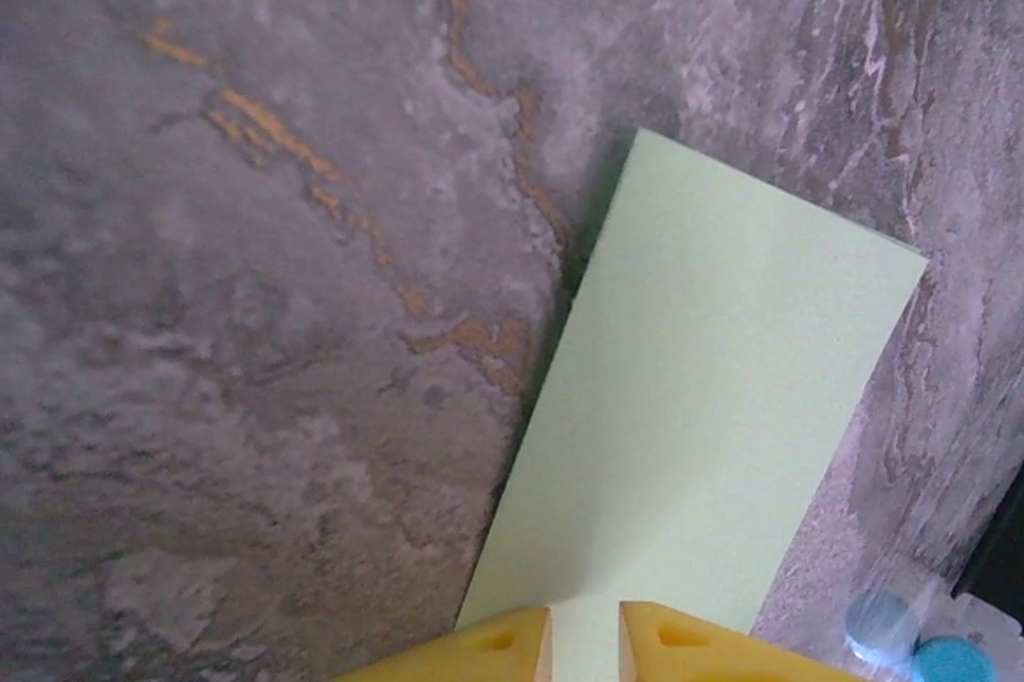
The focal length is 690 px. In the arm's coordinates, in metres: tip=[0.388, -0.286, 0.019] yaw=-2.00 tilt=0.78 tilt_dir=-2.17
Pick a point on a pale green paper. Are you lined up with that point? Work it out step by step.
Pale green paper: pixel (733, 314)
Spot straight below the gripper: (579, 640)
Offset right in the picture ≈ 0.020 m
Offset up in the picture ≈ 0.043 m
Picture right, in the arm's axes = (cos(yaw), sin(yaw)) = (cos(-2.00), sin(-2.00)) = (-0.416, -0.909)
Picture up, in the arm's axes = (-sin(yaw), cos(yaw)) = (0.909, -0.416)
Move = offset right × picture right + offset up × picture up = 0.020 × (-0.416, -0.909) + 0.043 × (0.909, -0.416) = (0.031, -0.036) m
Goal = tip + move = (0.388, -0.286) + (0.031, -0.036) = (0.419, -0.322) m
Length of the move = √(0.031² + (-0.036)²) = 0.048 m
Lined up (within 0.02 m)? 0.048 ≥ 0.02, so no
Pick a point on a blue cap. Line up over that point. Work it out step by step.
Blue cap: pixel (952, 670)
Spot straight below the gripper: (579, 640)
Offset right in the picture ≈ 0.283 m
Offset up in the picture ≈ -0.273 m
Picture right, in the arm's axes = (cos(yaw), sin(yaw)) = (cos(-2.00), sin(-2.00)) = (-0.416, -0.909)
Picture up, in the arm's axes = (-sin(yaw), cos(yaw)) = (0.909, -0.416)
Move = offset right × picture right + offset up × picture up = 0.283 × (-0.416, -0.909) + (-0.273) × (0.909, -0.416) = (-0.366, -0.144) m
Goal = tip + move = (0.388, -0.286) + (-0.366, -0.144) = (0.022, -0.430) m
Length of the move = √((-0.366)² + (-0.144)²) = 0.393 m
Lined up to begin with (within 0.02 m)? 0.393 ≥ 0.02, so no
